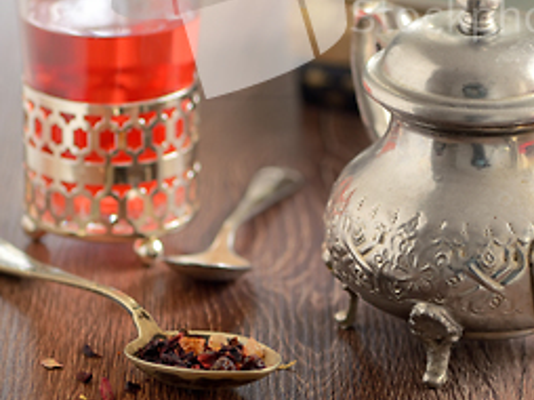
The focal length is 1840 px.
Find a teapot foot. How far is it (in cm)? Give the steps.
Pixel: (436, 340)
Edges: (429, 304), (440, 386)
Span in pixels = sqrt((440 - 429)^2 + (386 - 304)^2) = 83 px
Actual span ≈ 2.3 cm
Distance from the camera = focal length * actual span / span in pixels = 1840 * 2.3 / 83 = 51.0 cm
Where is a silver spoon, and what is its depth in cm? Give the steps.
Pixel: (242, 211)
Edges: (194, 276), (291, 169)
Span in pixels = sqrt((291 - 194)^2 + (276 - 169)^2) = 144 px
Actual span ≈ 4.8 cm
Distance from the camera = focal length * actual span / span in pixels = 1840 * 4.8 / 144 = 61.3 cm
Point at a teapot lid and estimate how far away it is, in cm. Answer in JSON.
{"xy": [478, 64], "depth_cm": 51.8}
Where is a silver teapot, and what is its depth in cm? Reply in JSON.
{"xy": [476, 177], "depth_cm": 52.3}
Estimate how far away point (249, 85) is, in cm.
74.0
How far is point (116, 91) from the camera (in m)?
0.59
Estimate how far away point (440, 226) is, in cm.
51.9
